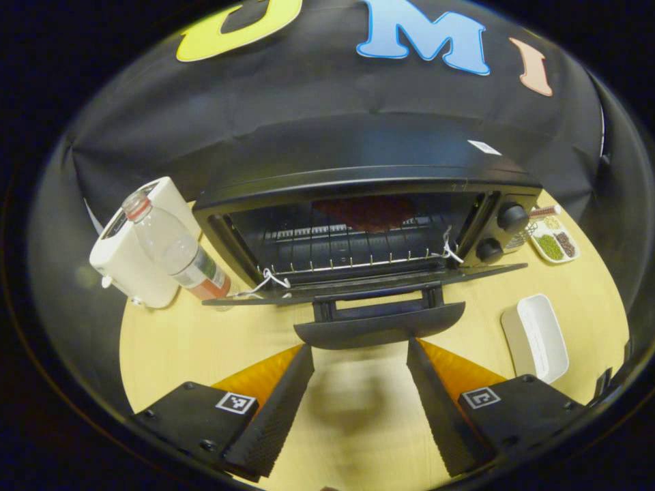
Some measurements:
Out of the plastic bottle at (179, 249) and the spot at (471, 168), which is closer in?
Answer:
the spot at (471, 168)
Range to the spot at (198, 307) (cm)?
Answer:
~29.1 cm
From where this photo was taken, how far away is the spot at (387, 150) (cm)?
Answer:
~16.5 cm
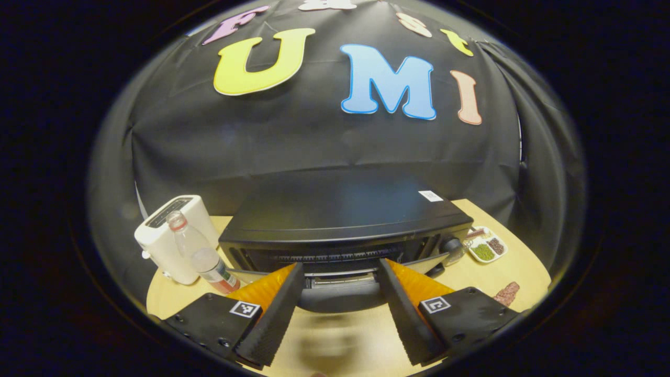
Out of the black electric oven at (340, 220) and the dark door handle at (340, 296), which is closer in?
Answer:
the dark door handle
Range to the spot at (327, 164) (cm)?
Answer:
~49.5 cm
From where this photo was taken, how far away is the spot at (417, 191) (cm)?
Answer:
~27.2 cm
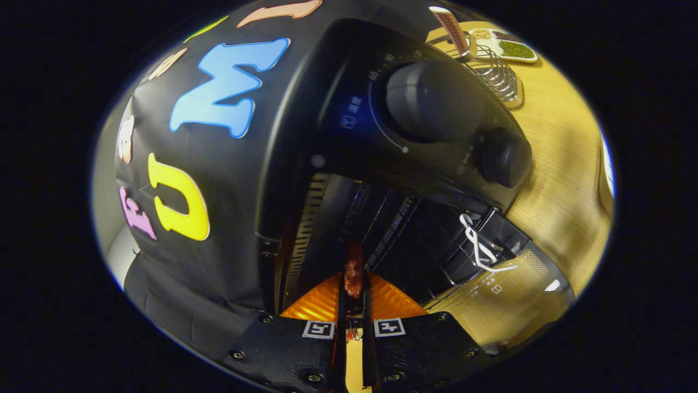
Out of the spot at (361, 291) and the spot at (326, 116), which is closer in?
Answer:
the spot at (326, 116)
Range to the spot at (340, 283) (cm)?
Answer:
~11.1 cm
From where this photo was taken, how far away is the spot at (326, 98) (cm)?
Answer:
~4.8 cm
